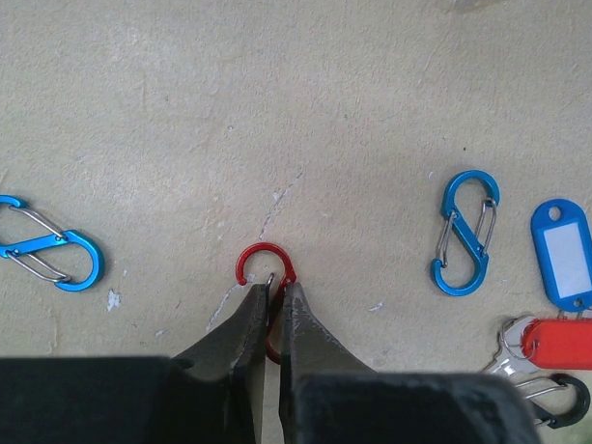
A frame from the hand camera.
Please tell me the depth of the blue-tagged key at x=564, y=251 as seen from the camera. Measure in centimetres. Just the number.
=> 15.5
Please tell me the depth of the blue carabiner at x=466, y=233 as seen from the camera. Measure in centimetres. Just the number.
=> 15.2
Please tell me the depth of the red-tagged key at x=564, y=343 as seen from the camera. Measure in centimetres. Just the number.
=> 15.7
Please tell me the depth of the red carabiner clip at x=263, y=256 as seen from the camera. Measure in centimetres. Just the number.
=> 15.3
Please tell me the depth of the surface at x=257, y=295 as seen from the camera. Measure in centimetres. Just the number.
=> 12.5
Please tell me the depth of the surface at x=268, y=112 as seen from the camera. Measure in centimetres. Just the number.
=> 15.0
